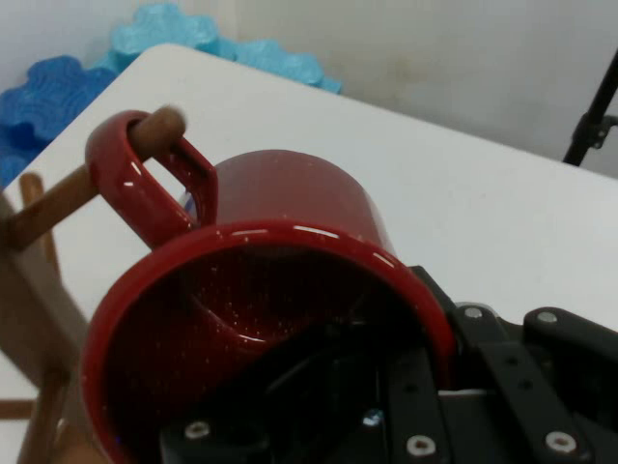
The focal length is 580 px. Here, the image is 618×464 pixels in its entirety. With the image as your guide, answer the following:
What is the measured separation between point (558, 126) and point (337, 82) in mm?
467

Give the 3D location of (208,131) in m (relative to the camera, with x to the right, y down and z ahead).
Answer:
(-0.101, -0.099, 0.582)

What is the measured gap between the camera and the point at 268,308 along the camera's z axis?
21.3 cm

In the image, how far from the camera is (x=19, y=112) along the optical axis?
2.020 ft

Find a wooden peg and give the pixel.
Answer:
(86, 188)

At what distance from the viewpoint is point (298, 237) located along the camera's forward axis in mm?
129

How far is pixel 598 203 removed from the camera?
20.68 inches

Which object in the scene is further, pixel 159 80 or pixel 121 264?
pixel 159 80

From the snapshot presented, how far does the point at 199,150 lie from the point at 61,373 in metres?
0.363

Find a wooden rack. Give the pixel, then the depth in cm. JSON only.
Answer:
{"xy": [35, 318], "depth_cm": 20.3}

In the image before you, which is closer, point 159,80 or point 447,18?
point 159,80

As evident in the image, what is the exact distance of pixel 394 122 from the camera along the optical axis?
0.591 meters

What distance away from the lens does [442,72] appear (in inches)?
40.36

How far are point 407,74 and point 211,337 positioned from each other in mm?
937

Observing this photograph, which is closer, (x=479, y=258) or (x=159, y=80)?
(x=479, y=258)

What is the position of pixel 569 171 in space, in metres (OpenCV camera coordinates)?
(0.242, -0.056, 0.550)

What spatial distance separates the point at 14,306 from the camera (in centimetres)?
19.5

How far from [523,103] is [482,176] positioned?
0.537 metres

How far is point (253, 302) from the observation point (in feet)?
0.695
